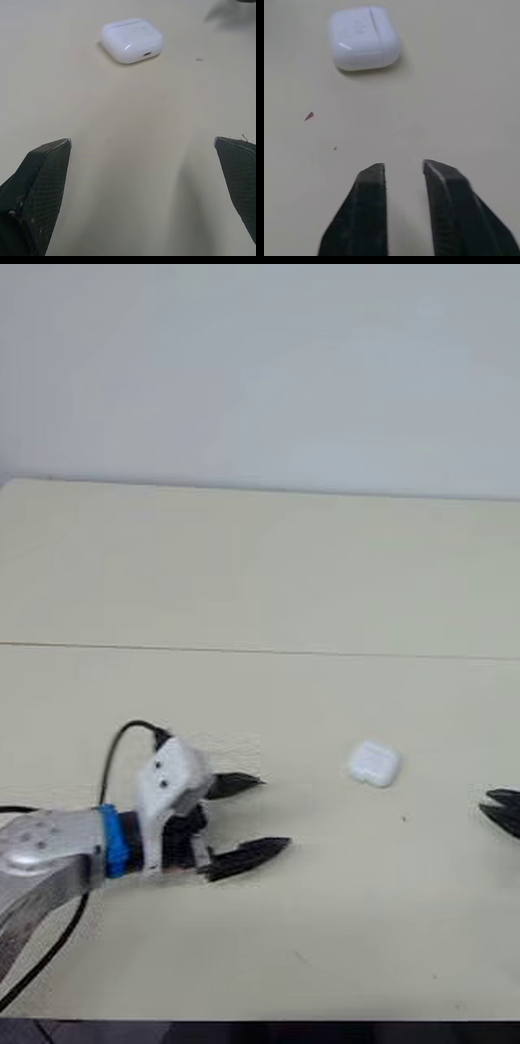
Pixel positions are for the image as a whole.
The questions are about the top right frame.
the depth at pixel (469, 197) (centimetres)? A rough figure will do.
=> 7
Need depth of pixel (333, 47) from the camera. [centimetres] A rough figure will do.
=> 18
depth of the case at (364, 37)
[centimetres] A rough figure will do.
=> 18
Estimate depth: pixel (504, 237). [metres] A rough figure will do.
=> 0.06
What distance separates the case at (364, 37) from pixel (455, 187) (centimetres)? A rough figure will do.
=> 13
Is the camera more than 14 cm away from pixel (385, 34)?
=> Yep.
